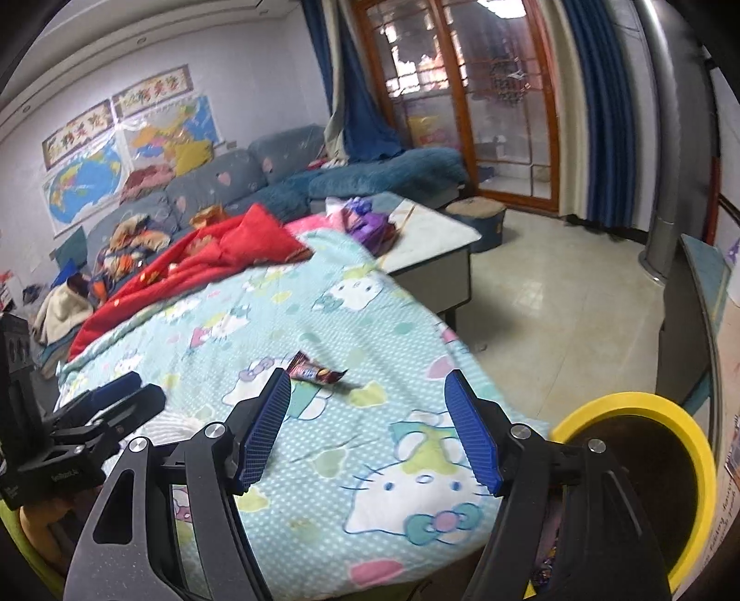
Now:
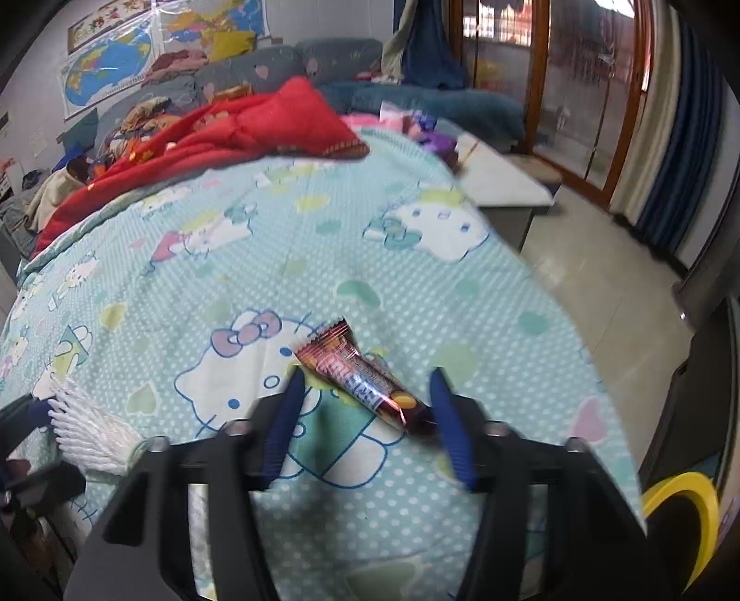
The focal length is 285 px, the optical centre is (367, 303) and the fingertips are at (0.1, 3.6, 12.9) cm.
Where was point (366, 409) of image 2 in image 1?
[316, 386]
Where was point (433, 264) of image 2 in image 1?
[348, 314]
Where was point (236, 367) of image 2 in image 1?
[254, 384]
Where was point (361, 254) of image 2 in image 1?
[311, 319]
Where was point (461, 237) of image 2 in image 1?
[366, 295]
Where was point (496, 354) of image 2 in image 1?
[380, 348]
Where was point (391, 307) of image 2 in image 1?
[326, 341]
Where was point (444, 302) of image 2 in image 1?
[352, 331]
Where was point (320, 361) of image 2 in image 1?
[292, 369]
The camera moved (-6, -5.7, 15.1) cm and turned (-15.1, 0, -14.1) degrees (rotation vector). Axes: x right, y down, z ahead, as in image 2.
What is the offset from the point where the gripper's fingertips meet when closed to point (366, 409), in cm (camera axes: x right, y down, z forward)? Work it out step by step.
Match in image 1: (316, 386)
Lens distortion: small
With the camera's turn undone = (316, 386) rotated by (15.1, 0, 14.1) degrees = (309, 295)
Disparity in y = 295 - 409 = -114 px
Pixels from centre = 295 - 303 = -8 px
Depth = (focal length · move down - pixels from centre · move ahead) / disparity = (285 · (-5.7) - (-8) · 15.1) / (-114) = (-1624.5 - (-120.8)) / (-114) = -1503.7 / (-114) = 13.2 cm
Right of the camera ≈ -0.1 cm
Down from the camera ≈ 5.1 cm
From the fingertips = (right, down, depth) - fingertips = (-0.1, 5.1, 13.2) - (0.1, 3.6, 12.9) = (-0.2, 1.5, 0.3) cm
Between the fingers? maybe
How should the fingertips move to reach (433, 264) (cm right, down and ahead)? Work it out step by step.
Match in image 1: (348, 314)
Lens distortion: small
With the camera's turn undone = (348, 314) rotated by (15.1, 0, 14.1) degrees = (355, 233)
Disparity in x = 355 - 433 = -78 px
Pixels from centre = 355 - 367 = -12 px
Depth = (focal length · move right - pixels from centre · move ahead) / disparity = (285 · (-6) - (-12) · 15.1) / (-78) = (-1710 - (-181.2)) / (-78) = -1528.8 / (-78) = 19.6 cm
Right of the camera = (x - centre x) · depth / focal length = (433 - 367) · 19.6 / 285 = 4.5 cm
Down from the camera = (y - centre y) · depth / focal length = (264 - 303) · 19.6 / 285 = -2.7 cm
From the fingertips = (right, down, depth) - fingertips = (4.5, -2.7, 19.6) - (0.1, 3.6, 12.9) = (4.4, -6.3, 6.7) cm
Between the fingers? no
